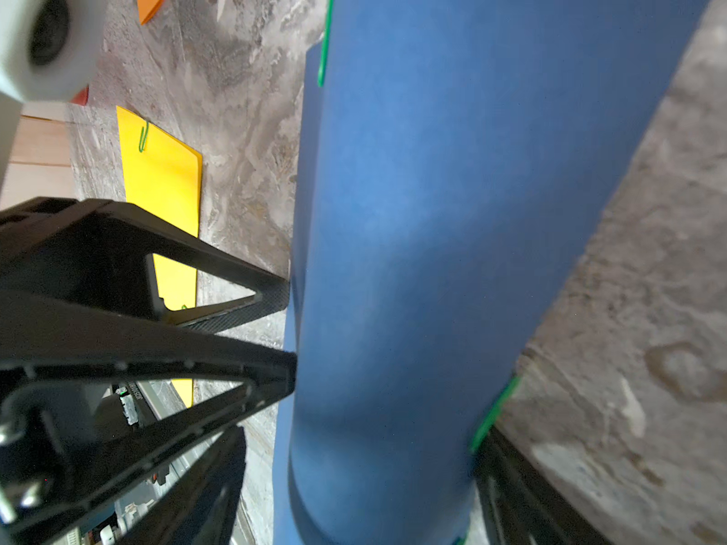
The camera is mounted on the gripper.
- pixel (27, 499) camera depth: 7.2 cm
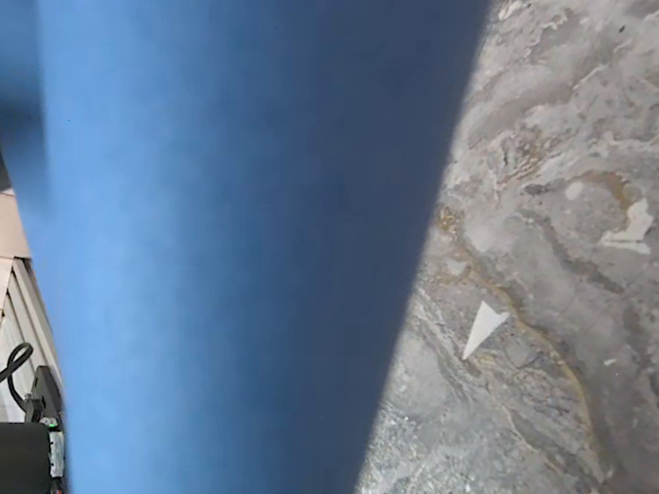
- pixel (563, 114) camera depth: 20.2 cm
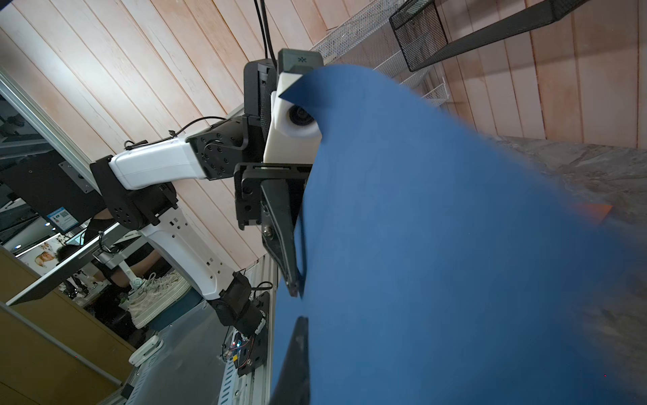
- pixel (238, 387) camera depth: 46.2 cm
